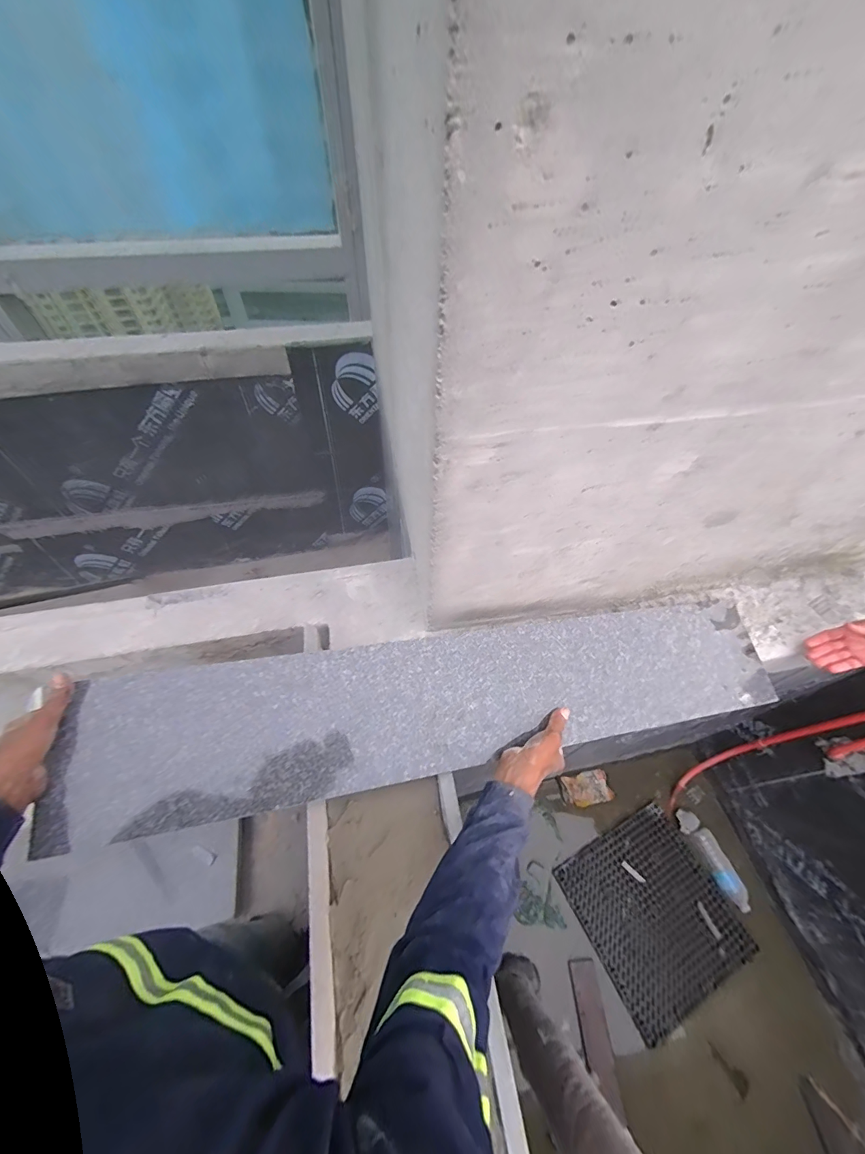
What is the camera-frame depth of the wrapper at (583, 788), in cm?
164.1
